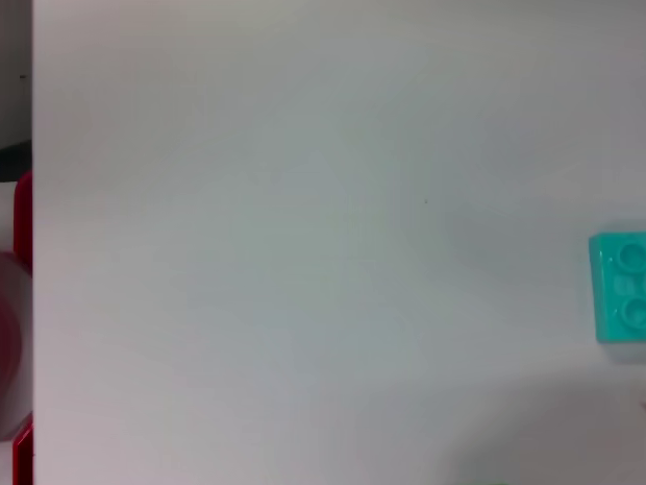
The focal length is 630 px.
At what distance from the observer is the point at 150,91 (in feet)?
0.712

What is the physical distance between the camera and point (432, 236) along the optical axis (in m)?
0.199

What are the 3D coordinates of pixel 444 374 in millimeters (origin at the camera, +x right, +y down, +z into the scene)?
(37, 40, 191)

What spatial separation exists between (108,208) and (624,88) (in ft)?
0.561

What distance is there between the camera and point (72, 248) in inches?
8.27

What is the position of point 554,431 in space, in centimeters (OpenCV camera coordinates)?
(6.8, 5.5, 18.5)

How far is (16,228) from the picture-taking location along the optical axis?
0.684 metres

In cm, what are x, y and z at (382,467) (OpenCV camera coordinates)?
(1.8, 6.7, 18.8)

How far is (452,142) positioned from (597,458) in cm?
10.4

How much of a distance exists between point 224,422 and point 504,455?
0.277ft

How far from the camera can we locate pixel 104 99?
0.716 feet

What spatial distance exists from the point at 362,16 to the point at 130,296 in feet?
0.396

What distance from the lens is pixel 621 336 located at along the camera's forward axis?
18.2 cm

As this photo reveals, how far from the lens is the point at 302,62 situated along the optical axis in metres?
0.213

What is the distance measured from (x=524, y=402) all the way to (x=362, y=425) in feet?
0.160

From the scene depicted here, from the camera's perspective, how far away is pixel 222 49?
0.713 feet

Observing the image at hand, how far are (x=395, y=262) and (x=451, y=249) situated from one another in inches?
0.71

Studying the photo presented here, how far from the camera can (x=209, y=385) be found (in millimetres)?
197
